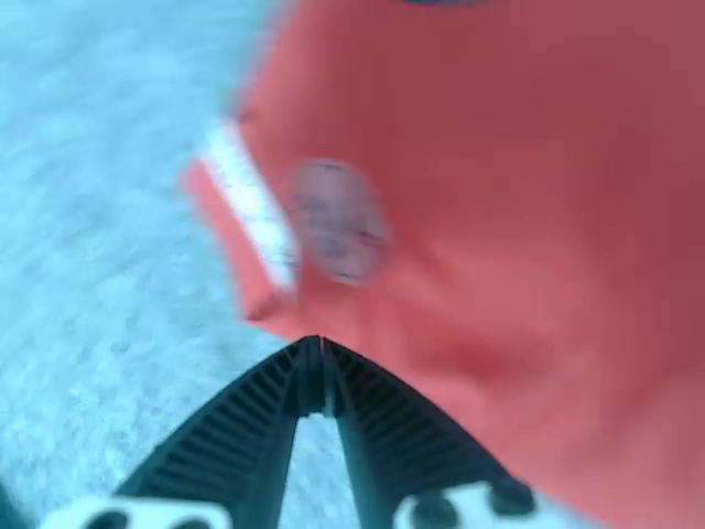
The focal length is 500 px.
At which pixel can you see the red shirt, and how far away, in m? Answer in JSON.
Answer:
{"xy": [497, 220], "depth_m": 0.151}

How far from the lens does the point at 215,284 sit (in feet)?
0.631

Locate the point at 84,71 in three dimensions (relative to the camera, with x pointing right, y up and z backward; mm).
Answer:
(-99, 73, -186)

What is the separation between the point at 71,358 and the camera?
0.217 m

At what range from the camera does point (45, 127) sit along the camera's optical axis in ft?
0.641

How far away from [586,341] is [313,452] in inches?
4.29

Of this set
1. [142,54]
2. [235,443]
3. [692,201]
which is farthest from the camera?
[142,54]

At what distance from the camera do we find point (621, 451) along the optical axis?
0.164 meters

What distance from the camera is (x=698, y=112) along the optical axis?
0.144 meters

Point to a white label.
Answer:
[251, 203]

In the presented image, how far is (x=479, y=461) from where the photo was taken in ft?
0.283

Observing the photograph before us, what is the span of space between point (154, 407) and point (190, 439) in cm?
13.1

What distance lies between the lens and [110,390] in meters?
0.215

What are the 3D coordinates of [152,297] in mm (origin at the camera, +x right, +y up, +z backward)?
(-79, -13, -200)

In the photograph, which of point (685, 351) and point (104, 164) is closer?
point (685, 351)

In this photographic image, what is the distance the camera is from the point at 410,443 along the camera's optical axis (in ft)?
0.304

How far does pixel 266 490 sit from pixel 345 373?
0.033m

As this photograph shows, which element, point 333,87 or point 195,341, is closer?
point 333,87

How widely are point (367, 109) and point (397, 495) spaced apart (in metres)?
0.115
